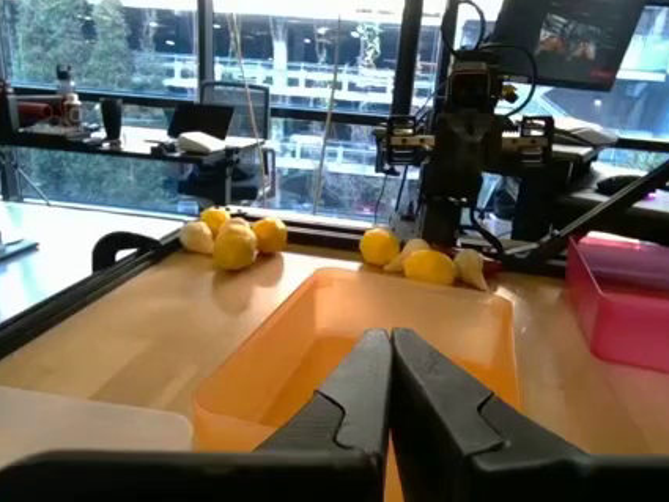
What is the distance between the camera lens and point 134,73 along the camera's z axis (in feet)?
11.315

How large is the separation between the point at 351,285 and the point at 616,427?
0.844 ft

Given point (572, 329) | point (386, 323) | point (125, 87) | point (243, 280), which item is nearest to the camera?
point (386, 323)

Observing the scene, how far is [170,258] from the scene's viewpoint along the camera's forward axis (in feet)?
2.256

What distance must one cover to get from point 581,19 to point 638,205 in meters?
0.491

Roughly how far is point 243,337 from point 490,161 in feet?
1.046

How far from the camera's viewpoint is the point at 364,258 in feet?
2.349

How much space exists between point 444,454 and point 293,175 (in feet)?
11.424

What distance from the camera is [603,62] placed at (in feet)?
4.030

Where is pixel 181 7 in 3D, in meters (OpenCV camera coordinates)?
(-0.979, -1.563, 3.302)

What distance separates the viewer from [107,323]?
502mm

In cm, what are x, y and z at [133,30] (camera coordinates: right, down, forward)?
(-131.8, -144.0, 336.8)

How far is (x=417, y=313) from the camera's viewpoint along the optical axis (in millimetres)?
499

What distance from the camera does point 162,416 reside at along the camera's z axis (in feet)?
0.874

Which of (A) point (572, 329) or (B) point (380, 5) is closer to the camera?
(A) point (572, 329)

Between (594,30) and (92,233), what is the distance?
10.829 feet

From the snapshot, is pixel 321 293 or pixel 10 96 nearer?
pixel 321 293

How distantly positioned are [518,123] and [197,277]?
0.417 m

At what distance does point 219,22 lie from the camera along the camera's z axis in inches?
130.17

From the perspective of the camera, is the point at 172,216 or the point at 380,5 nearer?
the point at 380,5

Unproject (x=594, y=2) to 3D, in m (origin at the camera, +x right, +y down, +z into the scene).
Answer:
(0.576, -0.552, 1.124)

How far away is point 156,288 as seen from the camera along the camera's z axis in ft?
1.931

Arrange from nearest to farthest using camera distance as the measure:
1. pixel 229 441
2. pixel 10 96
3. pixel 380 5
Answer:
pixel 229 441
pixel 10 96
pixel 380 5
